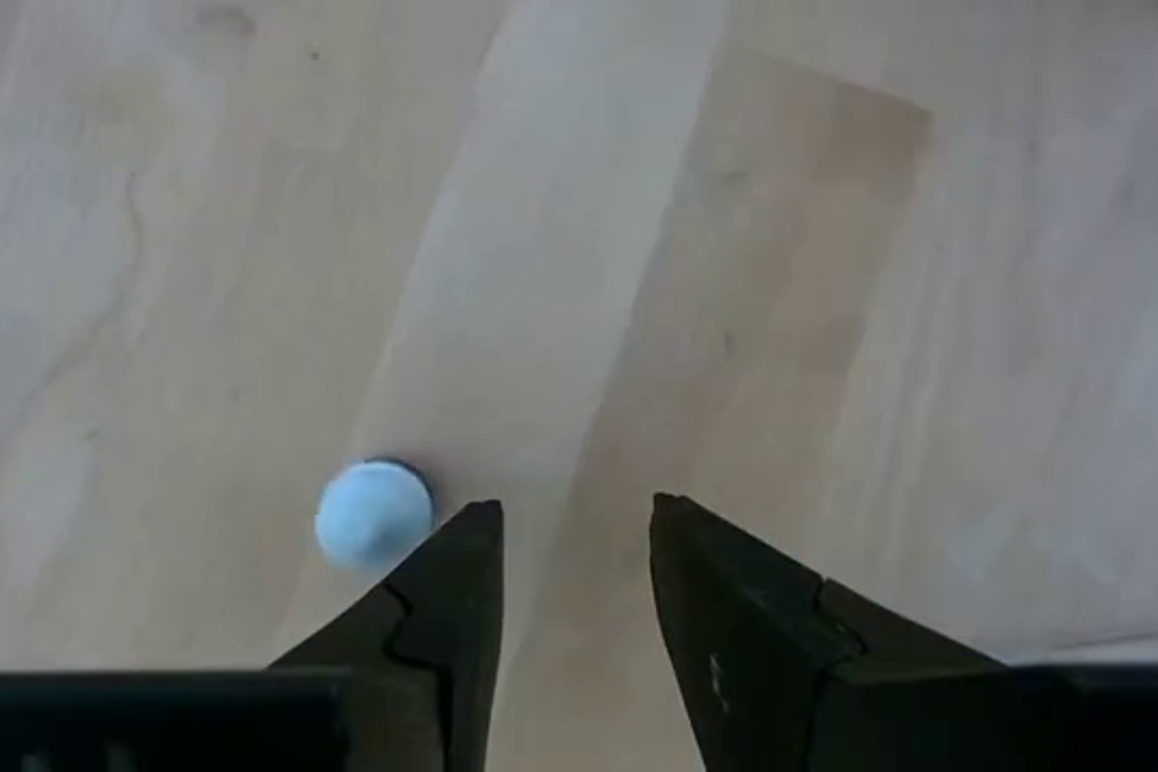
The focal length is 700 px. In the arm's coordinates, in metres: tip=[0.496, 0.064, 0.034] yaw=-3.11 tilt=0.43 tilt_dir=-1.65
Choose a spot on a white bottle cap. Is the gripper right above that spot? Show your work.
White bottle cap: at (372, 515)
Where the gripper would land: (552, 501)
Error right in the image ≈ -0.035 m
Error up in the image ≈ -0.002 m
Image right, in the arm's axes = (cos(yaw), sin(yaw)) = (cos(-3.11), sin(-3.11)) = (-1.000, -0.032)
Image up, in the arm's axes = (-sin(yaw), cos(yaw)) = (0.032, -1.000)
Move = error right × image right + error up × image up = -0.035 × (-1.000, -0.032) + (-0.002) × (0.032, -1.000) = (0.035, 0.003) m
Target = tip + move = (0.496, 0.064) + (0.035, 0.003) = (0.531, 0.067) m
Length of the move = √(0.035² + 0.003²) = 0.035 m
Lined up (within 0.02 m)? 0.035 ≥ 0.02, so no
